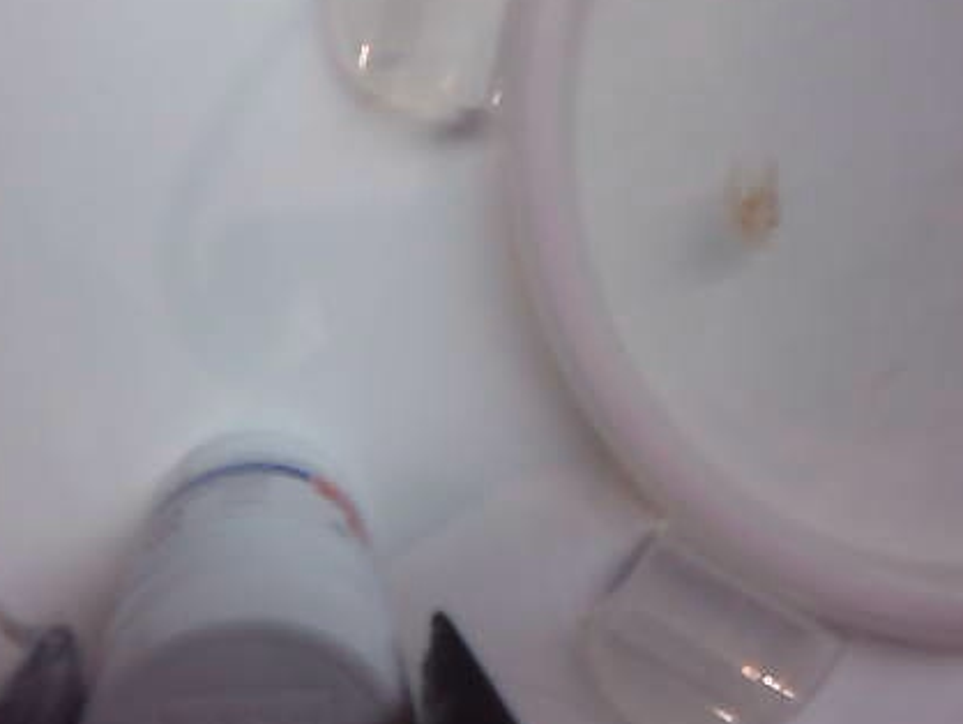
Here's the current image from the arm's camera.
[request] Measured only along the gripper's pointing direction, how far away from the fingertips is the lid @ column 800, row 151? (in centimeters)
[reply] 7.9 centimeters
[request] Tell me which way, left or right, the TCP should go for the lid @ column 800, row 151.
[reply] Right
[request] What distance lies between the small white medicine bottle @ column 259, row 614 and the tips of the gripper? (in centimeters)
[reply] 0.4 centimeters
